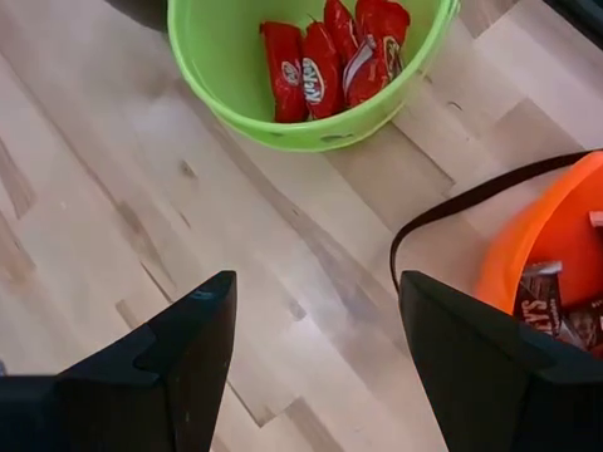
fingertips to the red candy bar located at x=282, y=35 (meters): 0.25
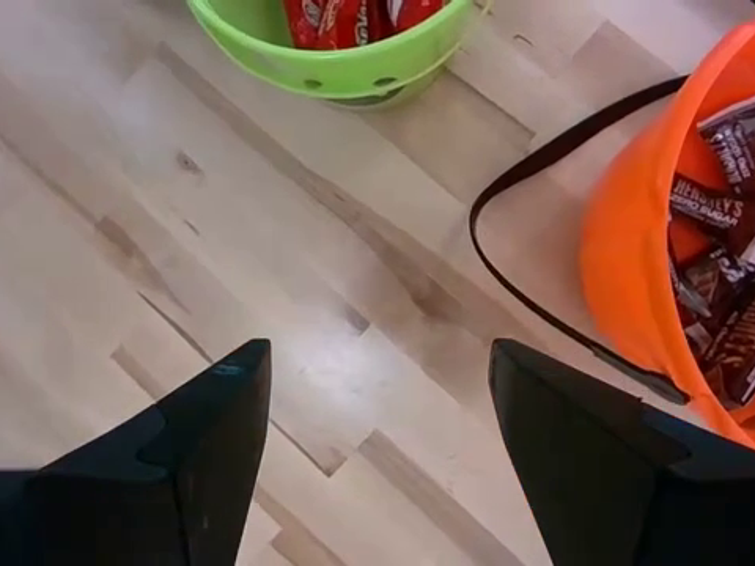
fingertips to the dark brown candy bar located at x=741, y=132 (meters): 0.26
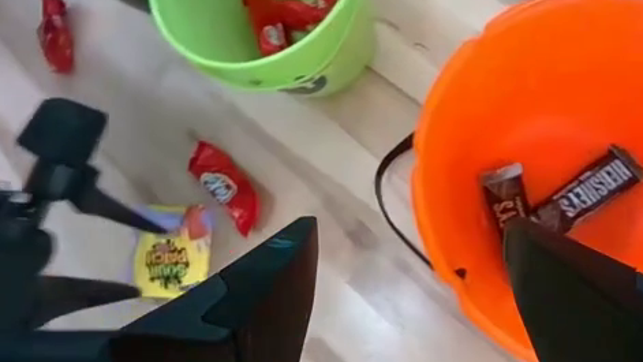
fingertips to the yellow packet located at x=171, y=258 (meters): 0.33
